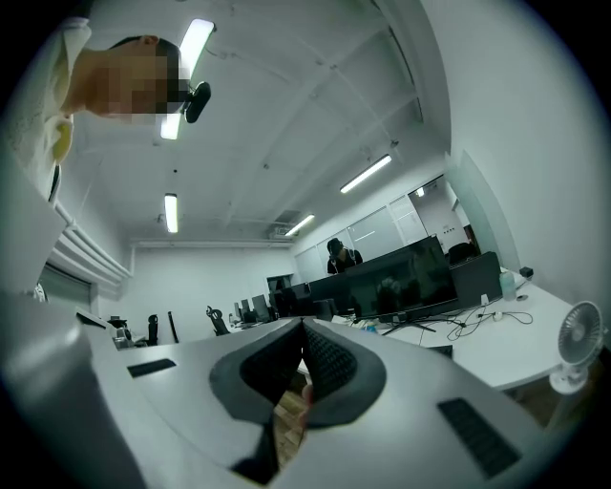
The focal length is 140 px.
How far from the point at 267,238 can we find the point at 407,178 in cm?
439.9

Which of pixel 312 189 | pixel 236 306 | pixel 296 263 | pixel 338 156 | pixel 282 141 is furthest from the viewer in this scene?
pixel 296 263

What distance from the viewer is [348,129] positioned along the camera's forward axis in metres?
2.239

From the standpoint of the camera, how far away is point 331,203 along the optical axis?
12.949ft

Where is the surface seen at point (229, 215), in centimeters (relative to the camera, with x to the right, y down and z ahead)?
(-184.1, -82.5, 332.2)

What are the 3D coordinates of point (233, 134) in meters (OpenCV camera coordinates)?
(-1.052, -1.721, 1.705)

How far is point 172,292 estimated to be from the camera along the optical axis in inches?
108.08

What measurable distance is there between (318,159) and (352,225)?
1814mm

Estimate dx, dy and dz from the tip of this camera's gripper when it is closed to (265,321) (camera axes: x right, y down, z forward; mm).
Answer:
(-551, 1035, 1871)

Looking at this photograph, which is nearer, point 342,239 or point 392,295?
point 392,295

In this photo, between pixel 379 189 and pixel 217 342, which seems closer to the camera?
pixel 217 342

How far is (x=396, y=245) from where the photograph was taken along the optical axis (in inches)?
109.88

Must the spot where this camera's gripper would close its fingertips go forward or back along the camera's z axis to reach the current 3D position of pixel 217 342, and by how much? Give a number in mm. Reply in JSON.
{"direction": "back", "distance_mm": 44}

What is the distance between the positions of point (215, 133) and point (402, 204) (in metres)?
3.632

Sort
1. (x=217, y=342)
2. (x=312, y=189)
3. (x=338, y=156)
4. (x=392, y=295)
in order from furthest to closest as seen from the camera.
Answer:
(x=312, y=189) > (x=338, y=156) > (x=392, y=295) > (x=217, y=342)

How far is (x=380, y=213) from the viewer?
118.84 inches

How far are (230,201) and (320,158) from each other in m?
2.293

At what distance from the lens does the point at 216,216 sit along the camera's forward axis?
11.248 feet

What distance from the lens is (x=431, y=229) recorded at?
2414 mm

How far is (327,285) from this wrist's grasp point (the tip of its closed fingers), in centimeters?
146.4

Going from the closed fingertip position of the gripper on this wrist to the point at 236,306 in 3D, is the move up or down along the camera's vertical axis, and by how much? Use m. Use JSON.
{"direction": "down", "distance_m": 1.190}

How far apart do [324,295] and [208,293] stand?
331.8cm

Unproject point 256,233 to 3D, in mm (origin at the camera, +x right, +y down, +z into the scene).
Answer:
(-1589, -502, 4716)

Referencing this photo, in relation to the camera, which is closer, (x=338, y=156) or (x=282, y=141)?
(x=282, y=141)

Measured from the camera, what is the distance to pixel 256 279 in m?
4.314

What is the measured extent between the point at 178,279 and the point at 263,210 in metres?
2.962

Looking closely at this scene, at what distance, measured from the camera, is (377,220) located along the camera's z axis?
10.120 feet
